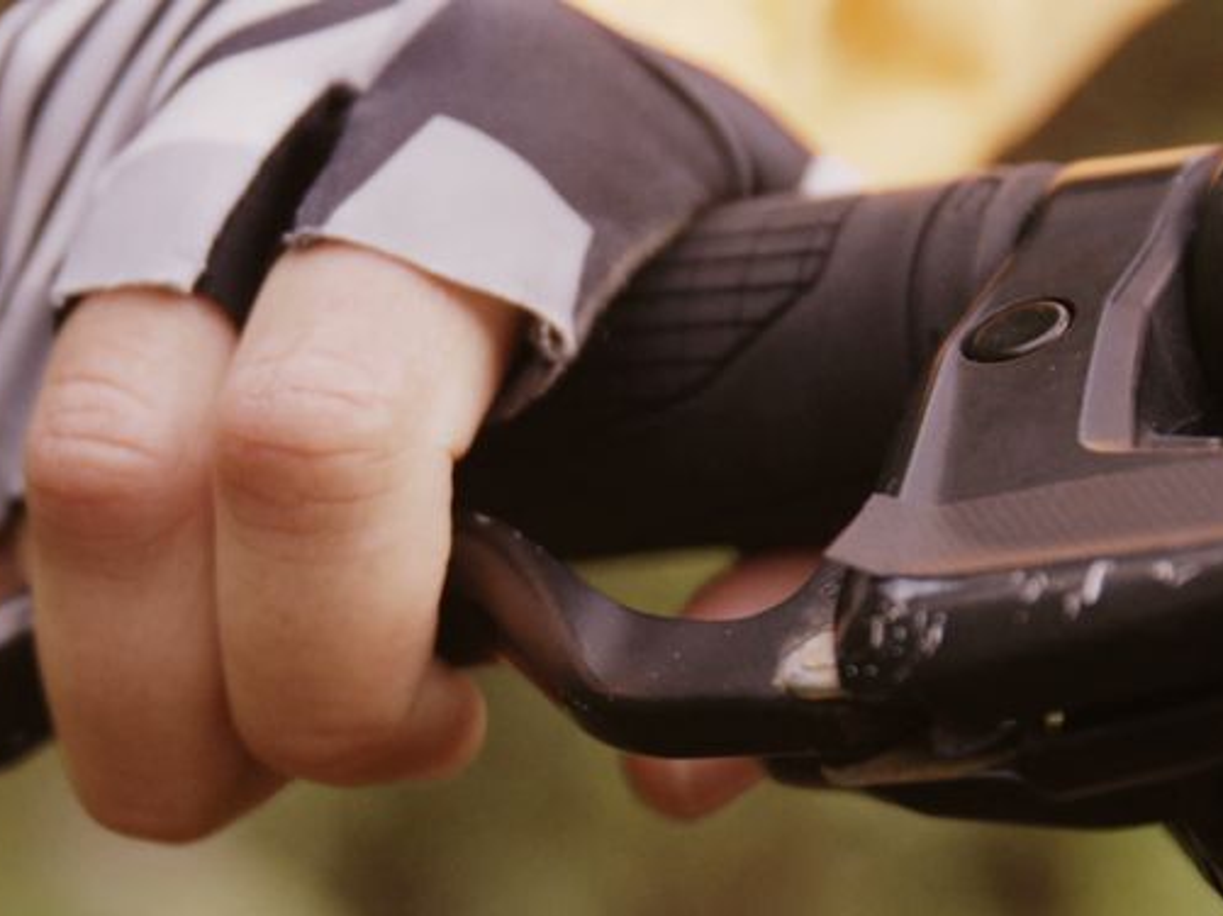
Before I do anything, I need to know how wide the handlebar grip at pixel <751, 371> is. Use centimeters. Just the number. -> 2.8
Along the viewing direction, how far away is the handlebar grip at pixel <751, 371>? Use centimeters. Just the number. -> 35.1
